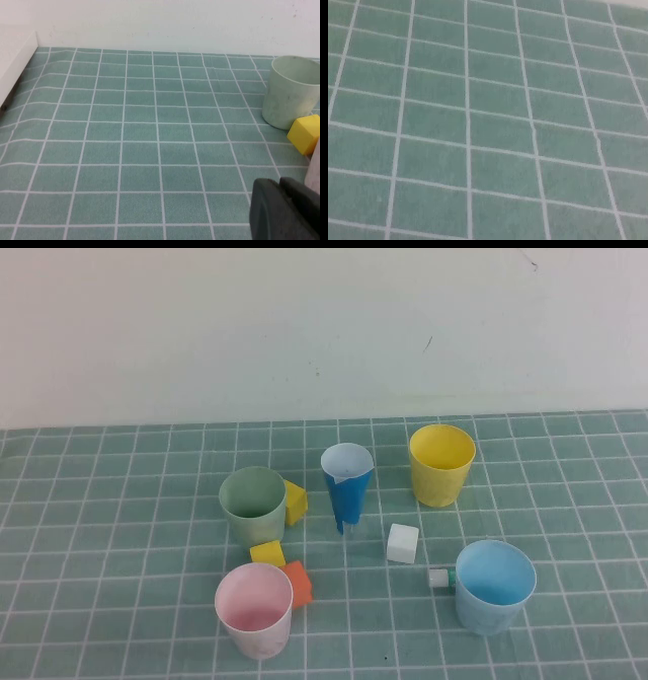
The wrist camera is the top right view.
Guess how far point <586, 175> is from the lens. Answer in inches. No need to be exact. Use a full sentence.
The estimated depth of point <586, 175> from the camera is 17 inches.
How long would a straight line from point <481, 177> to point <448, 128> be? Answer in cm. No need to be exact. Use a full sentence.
The actual distance between point <481, 177> and point <448, 128> is close to 5 centimetres.
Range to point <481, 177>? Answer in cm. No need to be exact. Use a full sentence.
Point <481, 177> has a depth from the camera of 40 centimetres.
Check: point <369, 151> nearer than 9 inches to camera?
No.
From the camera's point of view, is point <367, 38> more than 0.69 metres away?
No.
